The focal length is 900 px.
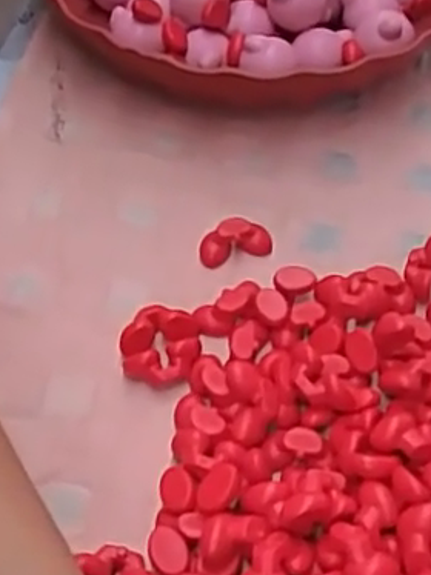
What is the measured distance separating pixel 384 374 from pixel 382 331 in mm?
17

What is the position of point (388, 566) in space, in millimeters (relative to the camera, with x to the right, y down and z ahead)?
(57, 91, 299)

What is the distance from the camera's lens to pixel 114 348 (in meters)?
0.369

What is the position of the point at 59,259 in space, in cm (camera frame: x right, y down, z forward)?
(-6.8, -1.3, 39.6)

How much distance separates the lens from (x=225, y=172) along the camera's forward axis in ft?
1.385

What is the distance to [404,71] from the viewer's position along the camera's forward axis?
447 millimetres

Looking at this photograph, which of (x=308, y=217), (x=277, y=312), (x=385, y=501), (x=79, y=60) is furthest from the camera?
(x=79, y=60)

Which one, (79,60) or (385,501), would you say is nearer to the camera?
(385,501)

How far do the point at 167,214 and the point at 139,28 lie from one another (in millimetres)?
94

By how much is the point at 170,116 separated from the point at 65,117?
5.1 centimetres

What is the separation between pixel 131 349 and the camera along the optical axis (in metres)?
0.366

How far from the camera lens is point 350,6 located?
1.464 ft

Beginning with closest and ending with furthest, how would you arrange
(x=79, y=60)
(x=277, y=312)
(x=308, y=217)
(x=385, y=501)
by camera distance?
(x=385, y=501) → (x=277, y=312) → (x=308, y=217) → (x=79, y=60)

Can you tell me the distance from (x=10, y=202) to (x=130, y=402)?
118 millimetres

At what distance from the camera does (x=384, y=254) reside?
15.59 inches

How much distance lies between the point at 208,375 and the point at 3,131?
0.173 m

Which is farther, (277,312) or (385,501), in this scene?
(277,312)

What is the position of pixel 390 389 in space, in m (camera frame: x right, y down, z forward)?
(0.067, 0.039, 0.344)

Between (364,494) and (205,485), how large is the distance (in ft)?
0.183

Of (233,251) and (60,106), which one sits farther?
(60,106)

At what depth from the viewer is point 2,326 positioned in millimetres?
378

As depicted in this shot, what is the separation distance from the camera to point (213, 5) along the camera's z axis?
0.425 m

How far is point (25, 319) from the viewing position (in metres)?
0.379
